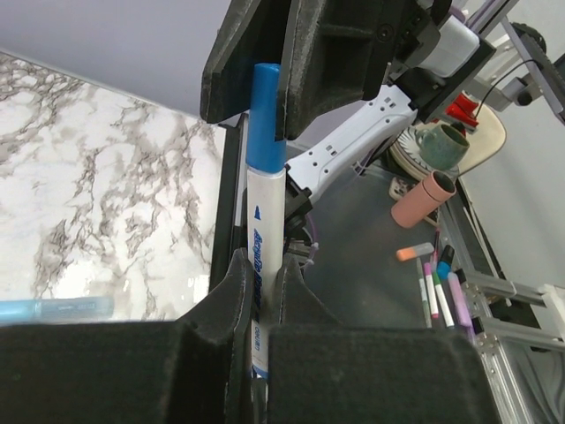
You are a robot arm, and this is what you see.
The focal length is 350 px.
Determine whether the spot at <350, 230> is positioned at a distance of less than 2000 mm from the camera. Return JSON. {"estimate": true}
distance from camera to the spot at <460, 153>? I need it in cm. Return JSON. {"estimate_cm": 85.2}
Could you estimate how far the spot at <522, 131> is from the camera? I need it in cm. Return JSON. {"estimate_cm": 232.6}
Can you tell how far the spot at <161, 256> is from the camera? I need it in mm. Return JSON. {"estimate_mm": 497}
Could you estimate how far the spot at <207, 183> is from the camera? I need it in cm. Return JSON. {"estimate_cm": 61.3}
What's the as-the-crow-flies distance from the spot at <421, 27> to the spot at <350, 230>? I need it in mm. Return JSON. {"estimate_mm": 498}
